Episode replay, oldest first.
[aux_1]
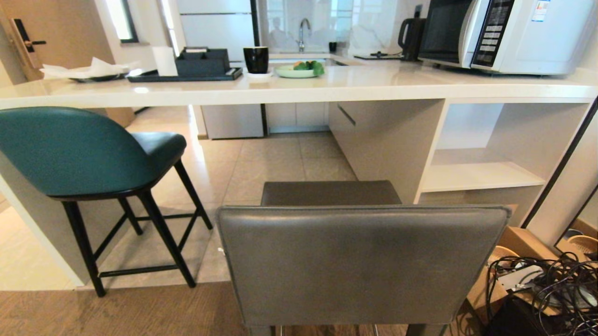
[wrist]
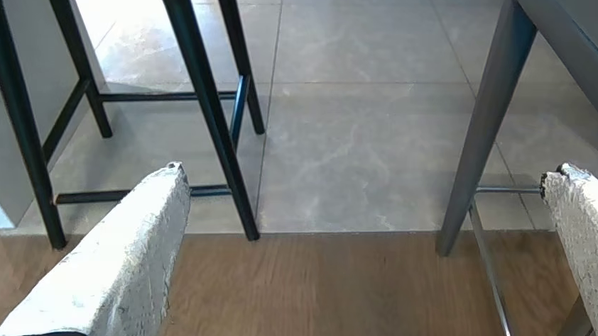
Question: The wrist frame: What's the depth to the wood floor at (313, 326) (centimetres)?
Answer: 79.7 centimetres.

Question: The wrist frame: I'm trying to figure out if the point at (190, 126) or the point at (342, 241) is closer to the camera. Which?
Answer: The point at (342, 241).

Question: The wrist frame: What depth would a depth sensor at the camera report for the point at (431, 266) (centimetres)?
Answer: 88.2 centimetres.

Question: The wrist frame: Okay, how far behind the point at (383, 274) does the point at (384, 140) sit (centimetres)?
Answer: 31.3 centimetres.

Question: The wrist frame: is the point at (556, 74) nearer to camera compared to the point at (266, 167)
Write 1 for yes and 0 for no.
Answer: 0

